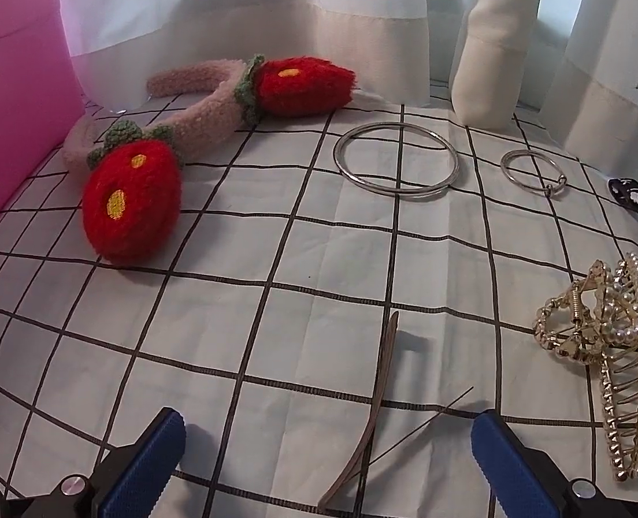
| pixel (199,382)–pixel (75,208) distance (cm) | 15.3 |
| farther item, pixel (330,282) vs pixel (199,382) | pixel (330,282) |
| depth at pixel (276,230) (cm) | 16.1 |
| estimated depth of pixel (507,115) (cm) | 21.6 |
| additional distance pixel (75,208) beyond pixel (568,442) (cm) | 9.0 |
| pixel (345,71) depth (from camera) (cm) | 21.5 |
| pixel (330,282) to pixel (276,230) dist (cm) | 3.8 |
